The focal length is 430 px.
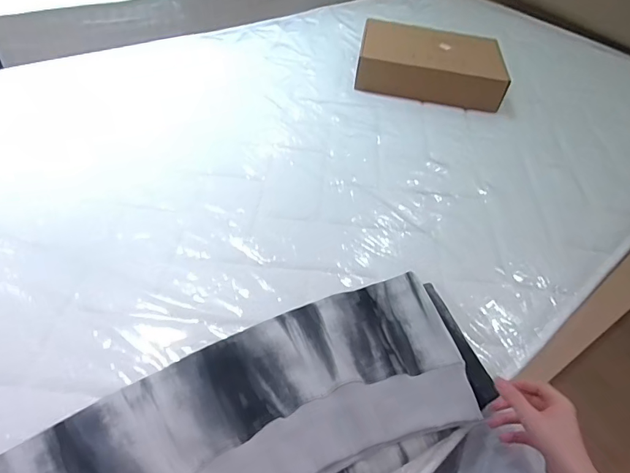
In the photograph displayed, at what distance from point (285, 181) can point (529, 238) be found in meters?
0.46

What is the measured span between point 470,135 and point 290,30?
0.69 metres

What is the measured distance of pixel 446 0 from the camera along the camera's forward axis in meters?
1.58

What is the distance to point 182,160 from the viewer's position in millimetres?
822

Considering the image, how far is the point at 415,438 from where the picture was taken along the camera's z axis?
0.49 m

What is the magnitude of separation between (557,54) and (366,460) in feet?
4.46

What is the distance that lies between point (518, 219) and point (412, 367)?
412mm

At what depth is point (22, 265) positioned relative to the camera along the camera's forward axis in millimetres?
611

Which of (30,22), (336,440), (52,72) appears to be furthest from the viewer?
(30,22)

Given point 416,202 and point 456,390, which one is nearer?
point 456,390

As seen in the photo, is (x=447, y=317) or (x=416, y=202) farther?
(x=416, y=202)

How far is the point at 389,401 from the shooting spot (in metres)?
0.50

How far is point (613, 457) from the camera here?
46.43 inches

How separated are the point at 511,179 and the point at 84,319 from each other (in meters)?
0.80

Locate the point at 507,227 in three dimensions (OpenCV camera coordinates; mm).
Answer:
(348, -17, 777)

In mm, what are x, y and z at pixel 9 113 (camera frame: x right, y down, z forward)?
(-647, -261, 909)

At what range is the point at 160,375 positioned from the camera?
18.92 inches

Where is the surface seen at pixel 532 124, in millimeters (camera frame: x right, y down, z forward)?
(553, -285, 1094)

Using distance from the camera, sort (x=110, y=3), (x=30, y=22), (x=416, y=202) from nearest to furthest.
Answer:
(x=416, y=202), (x=30, y=22), (x=110, y=3)

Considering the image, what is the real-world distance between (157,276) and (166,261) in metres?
0.03

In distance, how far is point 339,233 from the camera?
73.4 cm

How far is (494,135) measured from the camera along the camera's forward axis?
1.03 m

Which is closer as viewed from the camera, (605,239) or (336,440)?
(336,440)
